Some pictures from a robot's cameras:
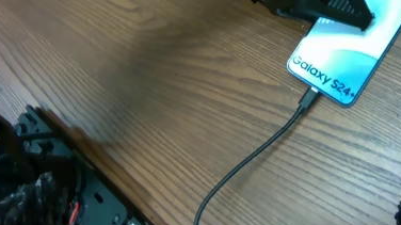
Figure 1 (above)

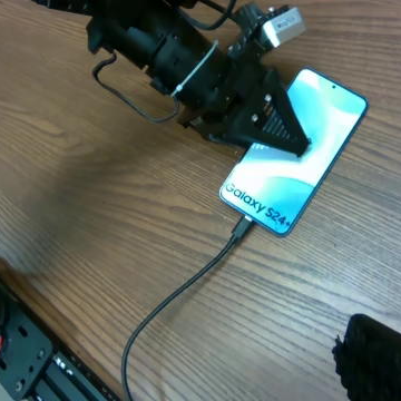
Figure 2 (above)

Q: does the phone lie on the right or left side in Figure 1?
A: Right
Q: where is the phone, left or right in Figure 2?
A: Right
